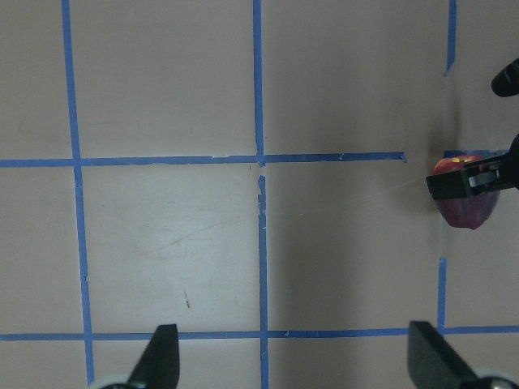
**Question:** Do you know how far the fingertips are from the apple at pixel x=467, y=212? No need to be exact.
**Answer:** Roughly 14 in.

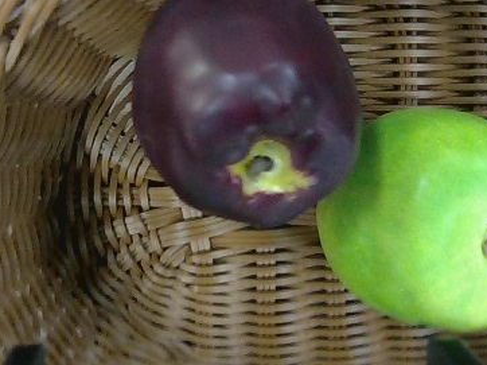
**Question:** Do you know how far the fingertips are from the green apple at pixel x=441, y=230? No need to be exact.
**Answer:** Roughly 3 in.

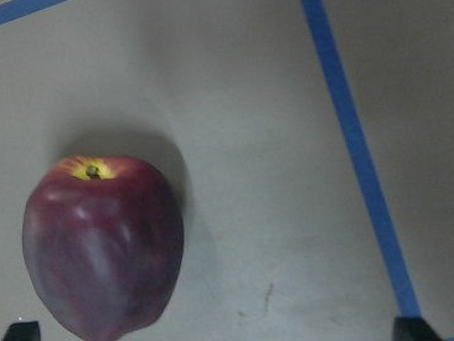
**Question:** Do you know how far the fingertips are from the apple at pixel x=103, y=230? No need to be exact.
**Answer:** Roughly 4 in.

